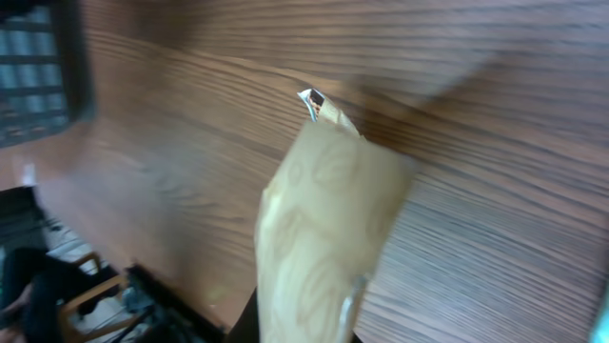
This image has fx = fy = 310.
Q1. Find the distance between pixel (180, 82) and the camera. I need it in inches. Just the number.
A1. 13.3

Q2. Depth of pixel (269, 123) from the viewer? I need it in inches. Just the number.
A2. 11.2

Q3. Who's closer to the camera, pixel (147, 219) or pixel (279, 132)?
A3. pixel (279, 132)

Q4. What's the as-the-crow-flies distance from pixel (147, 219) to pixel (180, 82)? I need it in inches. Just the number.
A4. 9.2

